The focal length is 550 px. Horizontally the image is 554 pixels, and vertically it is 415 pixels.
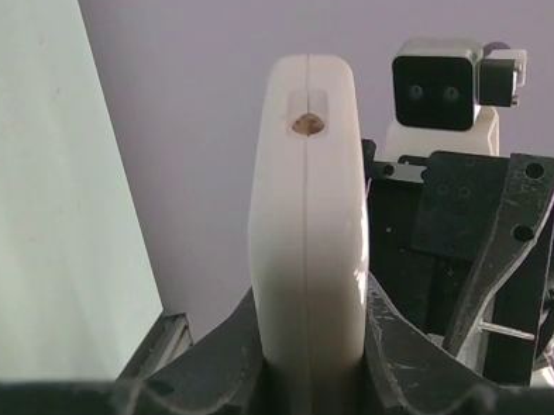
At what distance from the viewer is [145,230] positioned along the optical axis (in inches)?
31.87

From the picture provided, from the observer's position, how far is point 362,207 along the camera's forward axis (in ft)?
0.267

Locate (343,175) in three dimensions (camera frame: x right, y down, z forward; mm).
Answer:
(10, -5, 82)

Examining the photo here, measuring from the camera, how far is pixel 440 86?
0.881 ft

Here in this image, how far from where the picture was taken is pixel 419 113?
28.1 centimetres

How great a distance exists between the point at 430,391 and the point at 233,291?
2.506 ft

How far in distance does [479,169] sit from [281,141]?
0.622 feet

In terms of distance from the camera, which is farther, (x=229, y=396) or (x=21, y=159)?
(x=21, y=159)

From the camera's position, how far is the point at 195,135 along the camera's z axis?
2.565ft

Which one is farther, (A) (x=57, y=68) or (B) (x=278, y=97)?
(A) (x=57, y=68)

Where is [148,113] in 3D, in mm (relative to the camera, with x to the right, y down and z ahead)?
(-177, -132, 778)

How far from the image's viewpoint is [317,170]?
82 millimetres

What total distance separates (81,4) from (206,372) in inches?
30.41

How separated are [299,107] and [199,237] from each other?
28.69 inches

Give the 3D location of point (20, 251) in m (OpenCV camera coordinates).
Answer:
(-0.199, 0.034, 0.446)

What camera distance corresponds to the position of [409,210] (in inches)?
10.61

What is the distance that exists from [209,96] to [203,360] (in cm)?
71.0

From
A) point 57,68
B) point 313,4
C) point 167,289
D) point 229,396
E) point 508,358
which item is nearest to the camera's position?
point 229,396

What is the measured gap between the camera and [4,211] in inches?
17.14

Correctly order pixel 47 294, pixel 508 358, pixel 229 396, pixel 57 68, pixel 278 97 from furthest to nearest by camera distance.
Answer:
1. pixel 57 68
2. pixel 47 294
3. pixel 508 358
4. pixel 278 97
5. pixel 229 396

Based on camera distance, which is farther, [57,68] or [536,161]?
[57,68]

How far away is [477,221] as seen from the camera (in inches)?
9.65

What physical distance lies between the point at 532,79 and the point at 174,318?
2.025 ft
